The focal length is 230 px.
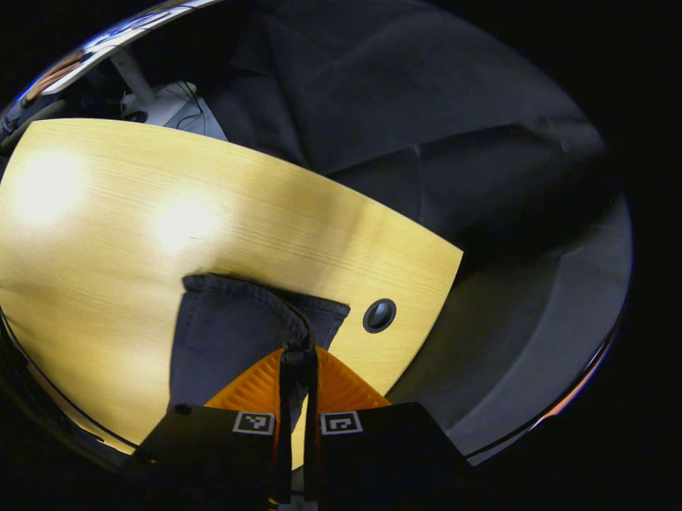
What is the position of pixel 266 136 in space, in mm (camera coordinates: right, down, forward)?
(-267, -530, 739)

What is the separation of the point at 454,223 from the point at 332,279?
1.180 ft

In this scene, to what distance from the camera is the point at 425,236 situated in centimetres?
29.8

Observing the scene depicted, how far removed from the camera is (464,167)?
0.414 meters

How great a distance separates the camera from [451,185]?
1.512 ft

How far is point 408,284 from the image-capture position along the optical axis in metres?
0.304

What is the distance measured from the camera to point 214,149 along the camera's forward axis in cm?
16.4

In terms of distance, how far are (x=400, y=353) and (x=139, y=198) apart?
0.432m

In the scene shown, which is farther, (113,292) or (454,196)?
(454,196)

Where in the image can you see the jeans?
(227,333)

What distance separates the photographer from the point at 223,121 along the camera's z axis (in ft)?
2.351

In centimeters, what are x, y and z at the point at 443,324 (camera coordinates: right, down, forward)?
(19.2, 14.0, 37.0)

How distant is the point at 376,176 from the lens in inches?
24.13

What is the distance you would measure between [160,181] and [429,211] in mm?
546

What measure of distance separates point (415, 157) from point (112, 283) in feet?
2.077

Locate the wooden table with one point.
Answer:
(85, 234)

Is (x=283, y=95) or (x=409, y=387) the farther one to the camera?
(x=283, y=95)

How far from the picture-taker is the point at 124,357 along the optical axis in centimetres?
15.1

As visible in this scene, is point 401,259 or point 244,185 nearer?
point 244,185
